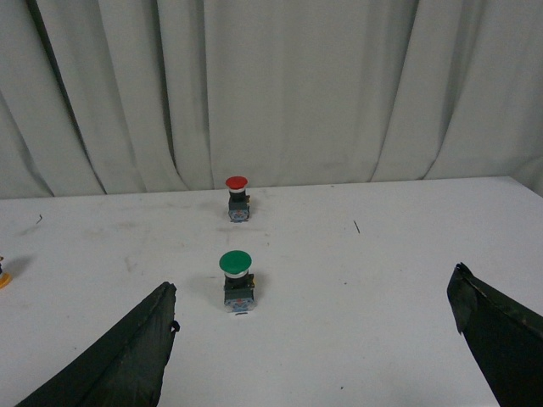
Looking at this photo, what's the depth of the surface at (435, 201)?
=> Its depth is about 0.659 m.
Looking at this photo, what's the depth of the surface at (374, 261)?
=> Its depth is about 0.510 m.
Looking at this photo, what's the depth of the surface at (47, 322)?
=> Its depth is about 0.426 m.
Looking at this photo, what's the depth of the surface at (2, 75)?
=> Its depth is about 0.557 m.
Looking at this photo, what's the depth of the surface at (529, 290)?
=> Its depth is about 0.453 m.
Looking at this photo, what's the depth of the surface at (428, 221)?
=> Its depth is about 0.599 m.
